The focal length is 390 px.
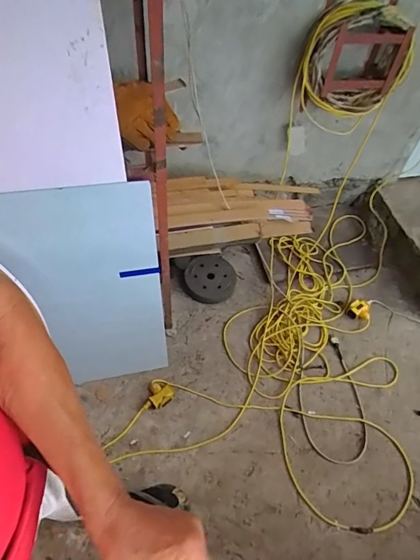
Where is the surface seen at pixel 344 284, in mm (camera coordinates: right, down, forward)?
(576, 20, 1662)

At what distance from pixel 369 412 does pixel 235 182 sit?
0.940m

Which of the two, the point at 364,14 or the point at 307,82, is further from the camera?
the point at 307,82

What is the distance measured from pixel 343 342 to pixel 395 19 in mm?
1083

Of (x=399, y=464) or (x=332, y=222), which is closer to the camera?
(x=399, y=464)

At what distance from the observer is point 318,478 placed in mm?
1234

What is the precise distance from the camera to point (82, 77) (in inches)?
25.66

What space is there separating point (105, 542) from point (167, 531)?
0.054 metres

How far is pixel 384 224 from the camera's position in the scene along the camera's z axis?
1770 mm

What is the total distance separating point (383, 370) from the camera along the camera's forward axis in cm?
145.7

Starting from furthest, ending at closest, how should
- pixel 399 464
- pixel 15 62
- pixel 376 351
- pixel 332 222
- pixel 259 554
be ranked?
1. pixel 332 222
2. pixel 376 351
3. pixel 399 464
4. pixel 259 554
5. pixel 15 62

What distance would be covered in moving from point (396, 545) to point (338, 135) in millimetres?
1385

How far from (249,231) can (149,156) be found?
0.484 meters

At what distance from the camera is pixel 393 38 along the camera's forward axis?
4.076 feet

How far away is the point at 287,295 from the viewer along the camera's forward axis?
1587 mm

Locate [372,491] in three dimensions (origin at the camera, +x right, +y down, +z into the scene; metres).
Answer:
(0.508, 0.663, 1.211)

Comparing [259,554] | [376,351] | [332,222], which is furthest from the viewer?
[332,222]

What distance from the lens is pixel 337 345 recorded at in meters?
1.498

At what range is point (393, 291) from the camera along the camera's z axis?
1.686 metres

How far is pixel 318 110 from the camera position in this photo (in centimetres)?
140.6

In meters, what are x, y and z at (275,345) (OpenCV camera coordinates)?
(0.250, 0.250, 1.479)

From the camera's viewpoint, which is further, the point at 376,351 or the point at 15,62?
the point at 376,351

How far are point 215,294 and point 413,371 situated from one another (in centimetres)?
81.6
